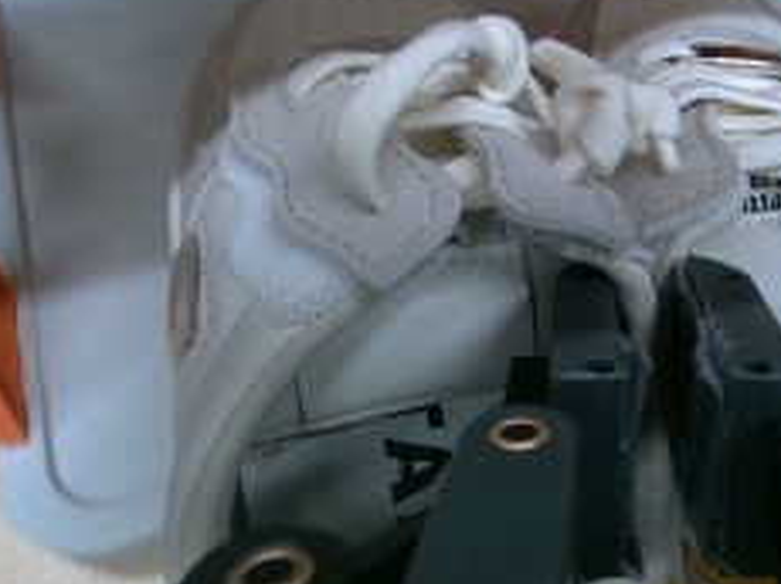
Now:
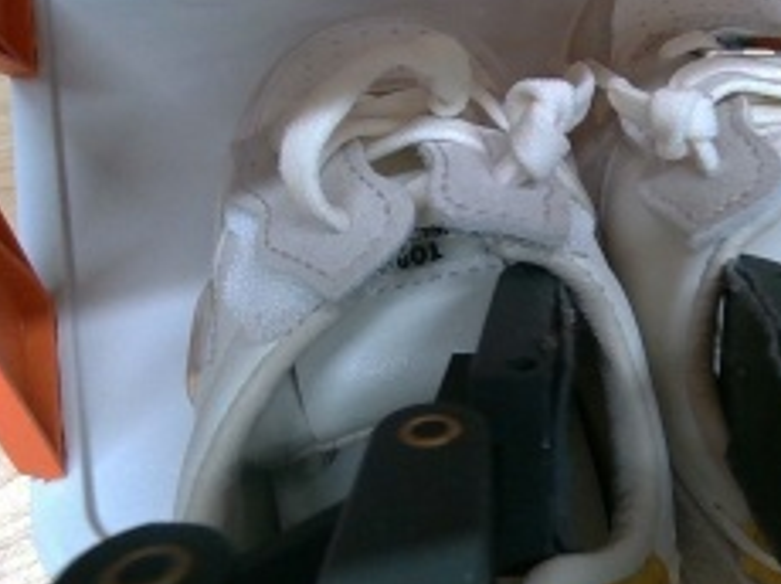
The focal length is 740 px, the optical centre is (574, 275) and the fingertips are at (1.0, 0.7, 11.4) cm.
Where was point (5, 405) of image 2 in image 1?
out of view
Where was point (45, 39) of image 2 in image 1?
out of view
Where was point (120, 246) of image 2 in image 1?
[74, 240]
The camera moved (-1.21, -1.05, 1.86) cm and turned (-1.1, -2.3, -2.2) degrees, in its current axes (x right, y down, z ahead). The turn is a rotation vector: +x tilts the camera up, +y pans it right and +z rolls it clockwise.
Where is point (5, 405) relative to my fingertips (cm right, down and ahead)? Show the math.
Match in image 1: out of view, so can't triangulate
Depth ≈ 13.1 cm
Right of the camera = (x − centre x) × depth ÷ focal length = (5 − 574) × 13.1 ÷ 740 = -10.1 cm
Down from the camera = (y − centre y) × depth ÷ focal length = (405 − 275) × 13.1 ÷ 740 = 2.3 cm
From the fingertips = (right, down, depth) − fingertips = (-10.1, 2.3, 13.1) − (1.0, 0.7, 11.4) = (-11.1, 1.6, 1.7) cm
Is that point where the fingertips would close? no
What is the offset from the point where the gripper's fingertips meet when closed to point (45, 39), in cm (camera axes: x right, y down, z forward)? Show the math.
Match in image 1: out of view, so can't triangulate
Depth ≈ 19.7 cm
Right of the camera ≈ -14.2 cm
Down from the camera ≈ -6.4 cm
From the fingertips = (right, down, depth) − fingertips = (-14.2, -6.4, 19.7) − (1.0, 0.7, 11.4) = (-15.2, -7.1, 8.3) cm
Is that point where the fingertips would close? no
